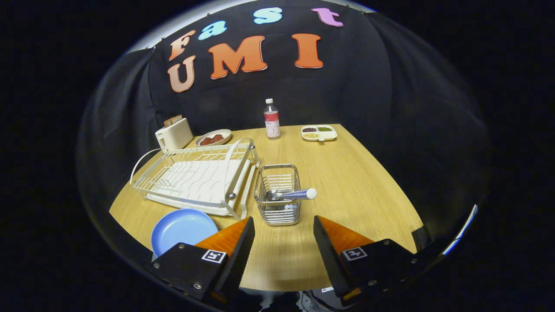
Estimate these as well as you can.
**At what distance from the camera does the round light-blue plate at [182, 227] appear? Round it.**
about 22 cm

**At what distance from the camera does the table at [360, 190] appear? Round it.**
about 29 cm

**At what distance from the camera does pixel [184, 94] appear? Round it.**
about 67 cm

